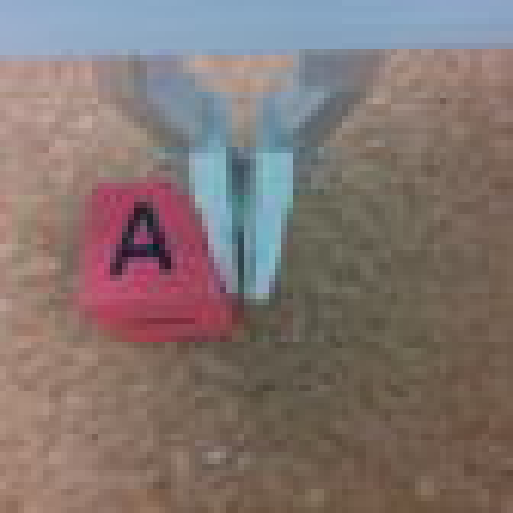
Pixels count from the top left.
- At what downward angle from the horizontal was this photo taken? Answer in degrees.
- ~65 deg
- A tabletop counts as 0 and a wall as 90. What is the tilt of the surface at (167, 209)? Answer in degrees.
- ~24 deg
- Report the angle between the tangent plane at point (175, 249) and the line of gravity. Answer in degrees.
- ~76 deg
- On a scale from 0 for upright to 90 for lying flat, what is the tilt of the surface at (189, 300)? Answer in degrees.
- ~2 deg
